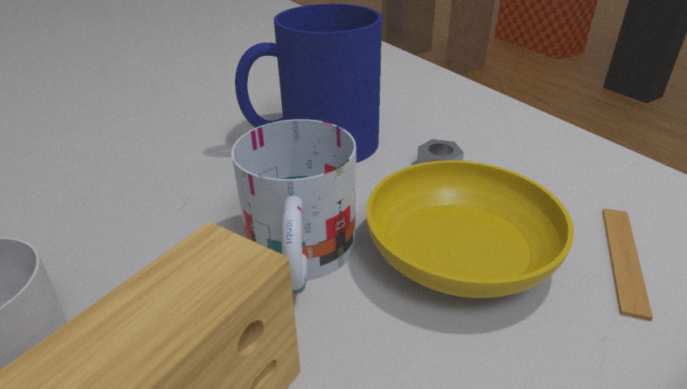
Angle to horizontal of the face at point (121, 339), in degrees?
approximately 0 deg

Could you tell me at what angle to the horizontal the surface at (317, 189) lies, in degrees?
approximately 90 deg

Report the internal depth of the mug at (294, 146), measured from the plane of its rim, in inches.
approximately 2.8 inches

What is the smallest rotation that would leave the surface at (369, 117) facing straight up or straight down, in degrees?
approximately 90 deg

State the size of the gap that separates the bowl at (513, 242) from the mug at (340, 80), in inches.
approximately 2.8 inches

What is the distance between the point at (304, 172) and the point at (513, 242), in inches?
approximately 5.7 inches

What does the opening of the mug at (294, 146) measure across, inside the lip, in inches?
approximately 2.8 inches

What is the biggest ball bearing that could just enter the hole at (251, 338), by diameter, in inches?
approximately 0.6 inches

